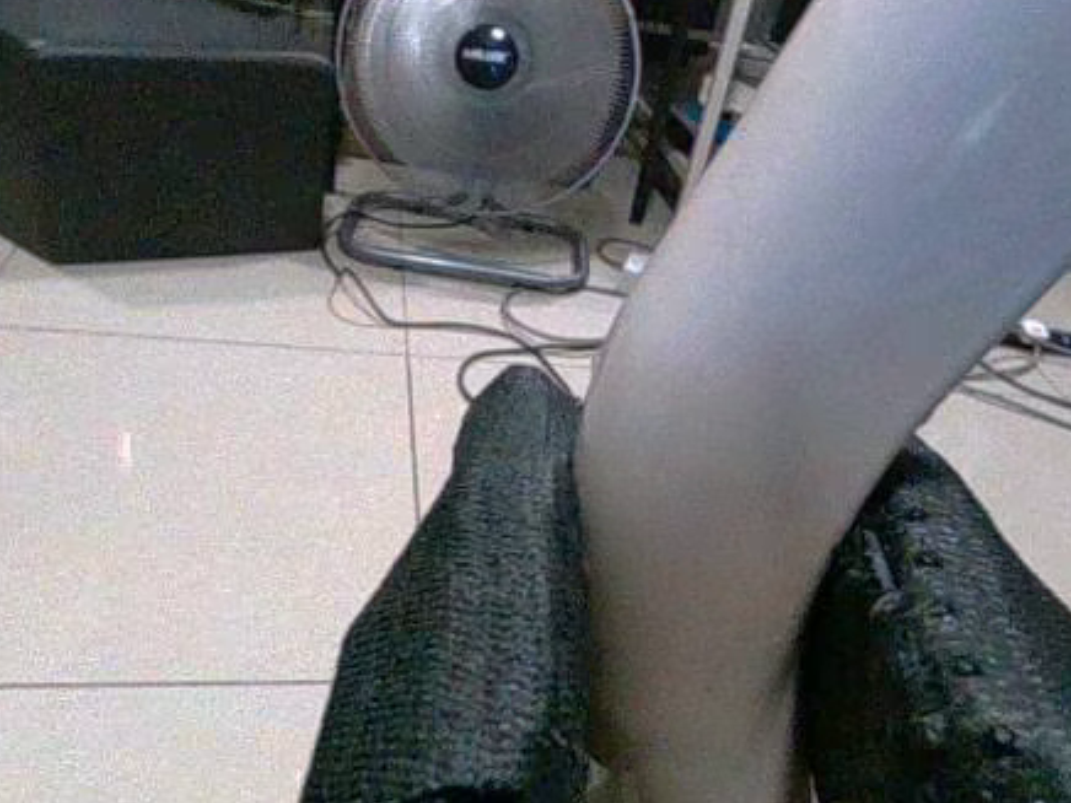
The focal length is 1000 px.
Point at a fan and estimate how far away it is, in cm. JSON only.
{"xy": [487, 30], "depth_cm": 133.5}
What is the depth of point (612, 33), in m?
1.365
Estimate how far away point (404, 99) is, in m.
1.349
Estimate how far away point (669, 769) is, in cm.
7.7
